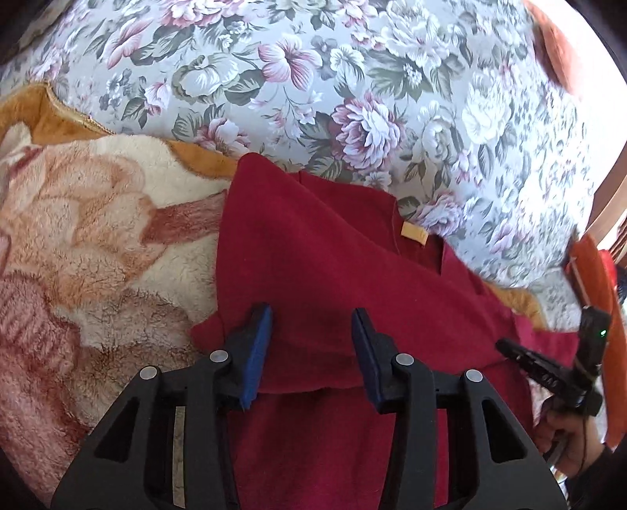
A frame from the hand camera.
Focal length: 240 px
farther target (the spot at pixel (145, 294), the spot at pixel (416, 368)) ... The spot at pixel (145, 294).
Distance (the spot at pixel (145, 294), the spot at pixel (136, 384)) ... 0.055m.
the spot at pixel (238, 458)-the spot at pixel (368, 116) closer to camera ... The spot at pixel (238, 458).
estimated 3D distance, the spot at pixel (313, 419) to the spot at pixel (238, 458) ... 0.042m.
